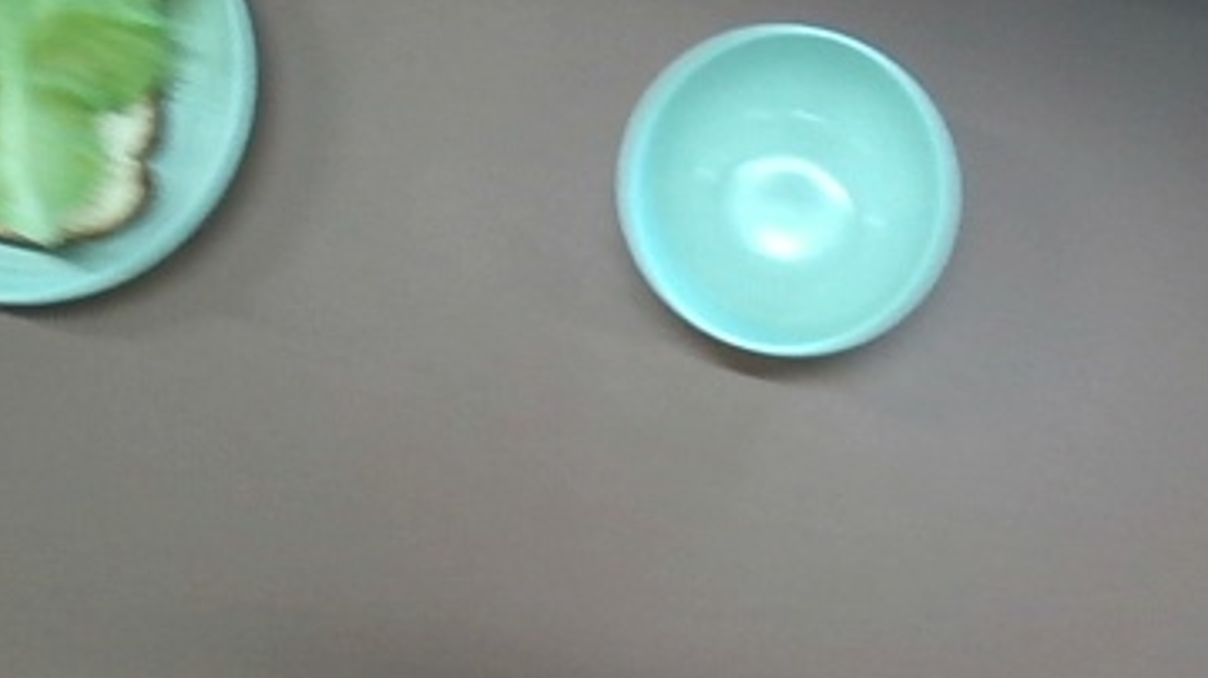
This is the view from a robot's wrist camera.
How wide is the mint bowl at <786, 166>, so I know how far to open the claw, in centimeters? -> 14.1 centimeters
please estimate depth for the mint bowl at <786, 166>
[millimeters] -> 569 millimeters
